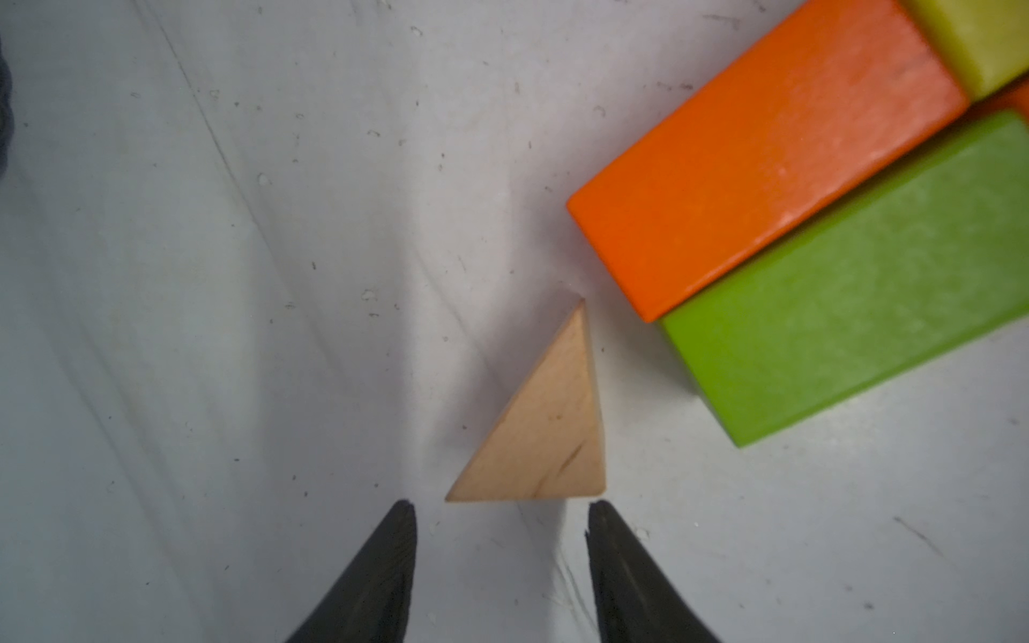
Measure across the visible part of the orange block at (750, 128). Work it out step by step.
True size ≈ 2.9 cm
Edges: (716, 77), (810, 215)
Size in the image = √((810 − 716)² + (215 − 77)²) = 167 px
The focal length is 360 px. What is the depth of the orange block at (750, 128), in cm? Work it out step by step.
Depth = focal length × true size ÷ size in the image = 360 × 2.9 ÷ 167 = 6.3 cm
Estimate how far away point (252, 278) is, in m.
0.133
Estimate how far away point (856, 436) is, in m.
0.093
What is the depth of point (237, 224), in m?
0.132
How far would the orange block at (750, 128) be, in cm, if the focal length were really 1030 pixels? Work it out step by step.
Depth = focal length × true size ÷ size in the image = 1030 × 2.9 ÷ 167 = 17.9 cm
